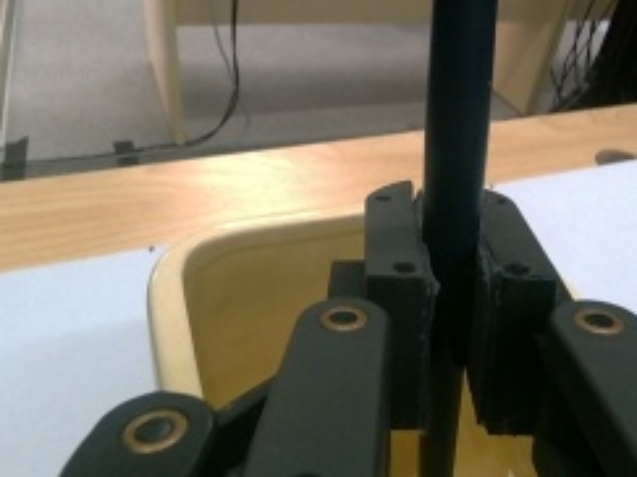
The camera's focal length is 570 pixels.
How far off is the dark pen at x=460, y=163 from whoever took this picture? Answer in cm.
Maybe 8.2 centimetres.
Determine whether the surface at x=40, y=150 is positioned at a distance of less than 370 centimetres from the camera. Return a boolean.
True
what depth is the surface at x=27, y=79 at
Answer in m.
1.851 metres from the camera.
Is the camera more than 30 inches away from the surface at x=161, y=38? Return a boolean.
True
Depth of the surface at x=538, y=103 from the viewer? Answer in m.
It's roughly 1.857 metres from the lens.
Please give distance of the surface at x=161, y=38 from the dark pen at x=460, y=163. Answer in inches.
I get 63.5 inches.
